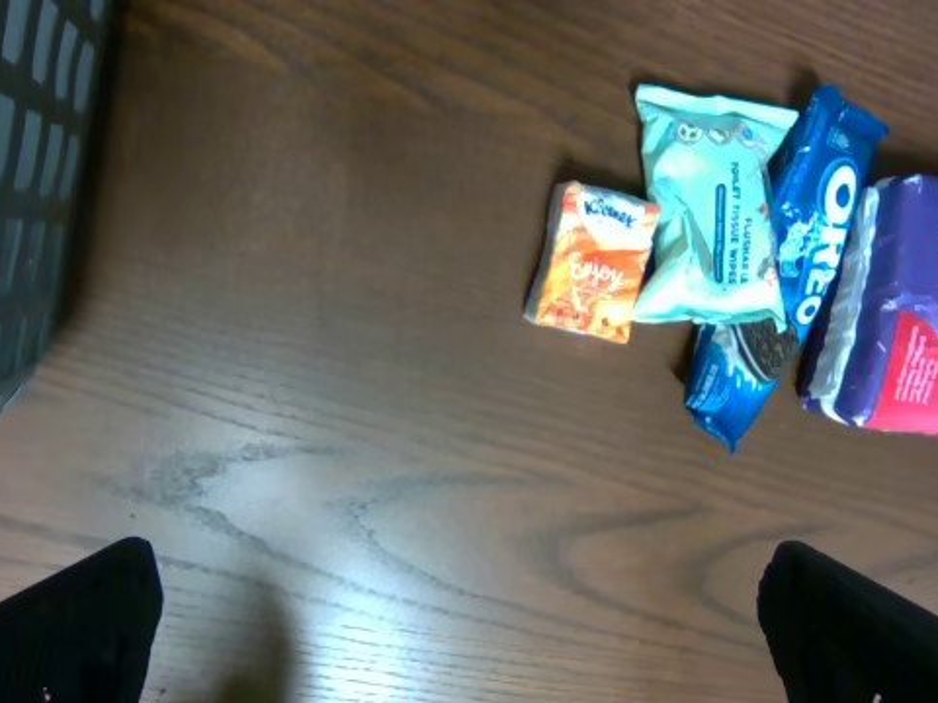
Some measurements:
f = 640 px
Q: how much left or right till im lined up with the blue cookie packet @ <745, 352>
[a] right by 152 millimeters
[b] left by 152 millimeters
A: a
Q: how much left or right till im lined up with the pale green packet @ <714, 135>
[a] left by 127 millimeters
[b] right by 127 millimeters
A: b
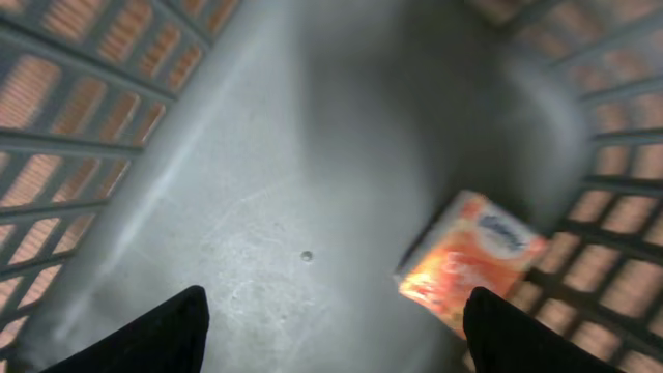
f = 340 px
Q: how much left or right till im lined up with the orange tissue pack @ <478, 252>
[a] left by 80 millimeters
[b] right by 80 millimeters
A: b
